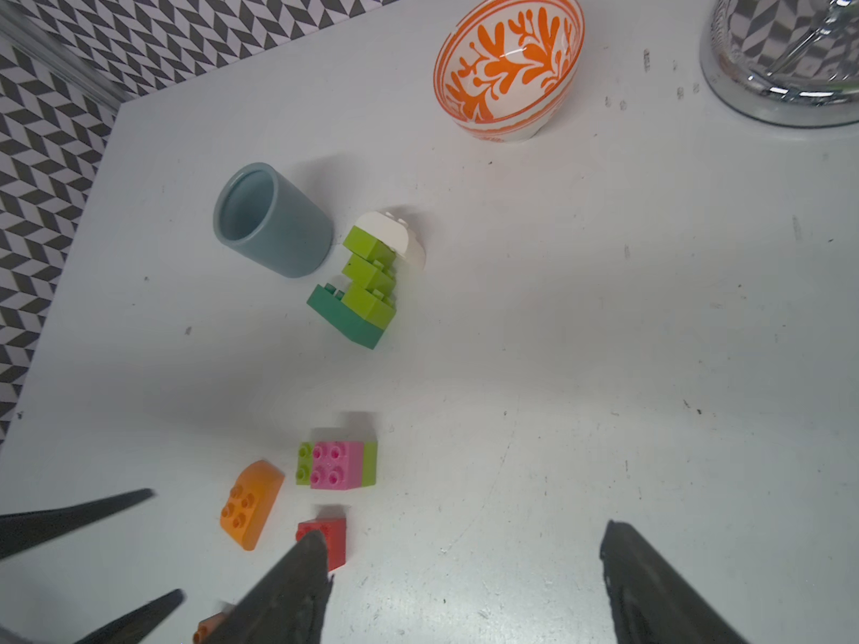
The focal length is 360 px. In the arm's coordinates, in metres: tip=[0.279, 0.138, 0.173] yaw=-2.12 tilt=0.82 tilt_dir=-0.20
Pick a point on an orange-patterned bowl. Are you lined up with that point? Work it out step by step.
Orange-patterned bowl: at (506, 67)
Spot straight below the gripper: (531, 490)
Gap right in the picture ≈ 0.002 m
Gap up in the picture ≈ 0.319 m
Picture right, in the arm's axes = (cos(yaw), sin(yaw)) = (cos(-2.12), sin(-2.12)) = (-0.522, -0.853)
Picture up, in the arm's axes = (-sin(yaw), cos(yaw)) = (0.853, -0.522)
Move = gap right · picture right + gap up · picture up = 0.002 · (-0.522, -0.853) + 0.319 · (0.853, -0.522) = (0.271, -0.168) m
Goal = tip + move = (0.279, 0.138) + (0.271, -0.168) = (0.550, -0.030) m
Distance to move = √(0.271² + (-0.168)²) = 0.319 m
Lined up (within 0.02 m)? 0.319 ≥ 0.02, so no
